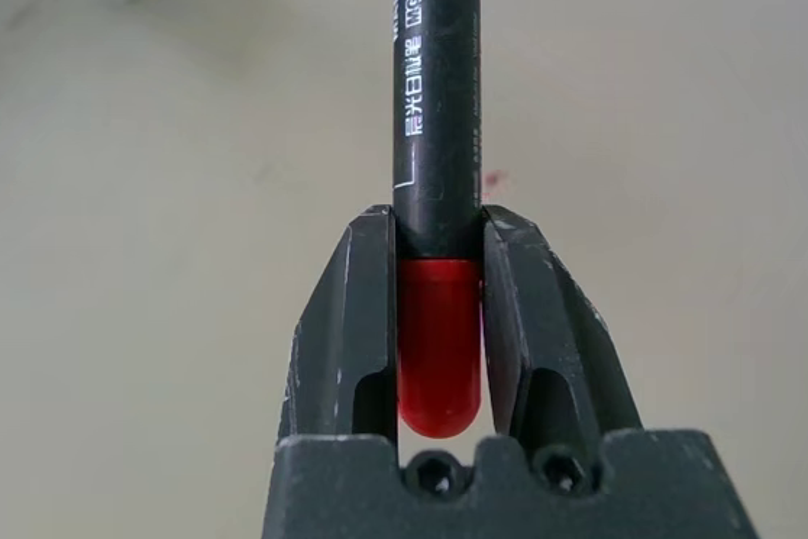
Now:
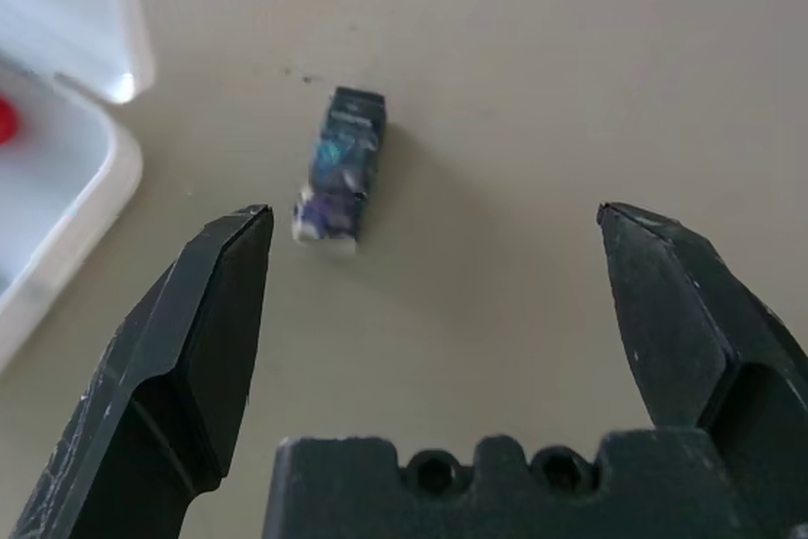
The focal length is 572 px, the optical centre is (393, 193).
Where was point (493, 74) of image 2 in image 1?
out of view
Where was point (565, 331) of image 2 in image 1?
[303, 107]
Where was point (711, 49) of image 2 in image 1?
out of view
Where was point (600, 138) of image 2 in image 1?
out of view
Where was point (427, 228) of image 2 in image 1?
out of view
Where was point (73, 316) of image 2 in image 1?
out of view
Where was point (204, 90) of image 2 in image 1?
out of view
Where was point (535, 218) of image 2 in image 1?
[301, 10]
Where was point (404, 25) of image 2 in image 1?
out of view
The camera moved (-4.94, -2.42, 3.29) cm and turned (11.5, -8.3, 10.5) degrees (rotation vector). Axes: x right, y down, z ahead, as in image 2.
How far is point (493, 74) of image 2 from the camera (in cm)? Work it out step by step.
In image 1: out of view, so can't triangulate
Depth by eye ≈ 17.5 cm
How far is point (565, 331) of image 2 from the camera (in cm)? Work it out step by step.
In image 1: (303, 107)
Lens distortion: small
Corrected for the turn = (303, 107) rotated by (-11.5, 8.3, -10.5) degrees = (383, 232)
Parallax in x = 383 - 565 = -182 px
Pixels from centre = 383 - 393 = -10 px
Depth = (focal length * move right - pixels from centre * move ahead) / parallax = (572 * (-4.94) - (-10) * 3.29) / (-182) = (-2825.68 - (-32.9)) / (-182) = -2792.78 / (-182) = 15.3 cm
